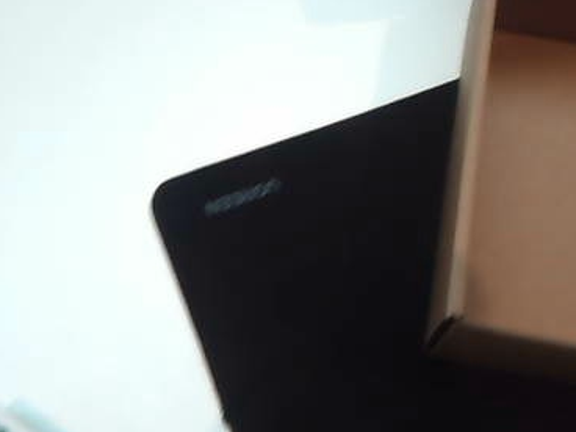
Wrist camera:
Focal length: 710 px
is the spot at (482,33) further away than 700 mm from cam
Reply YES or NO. NO
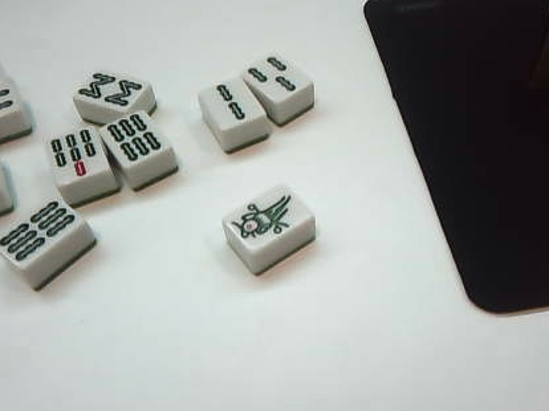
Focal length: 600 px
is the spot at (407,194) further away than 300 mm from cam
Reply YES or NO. YES
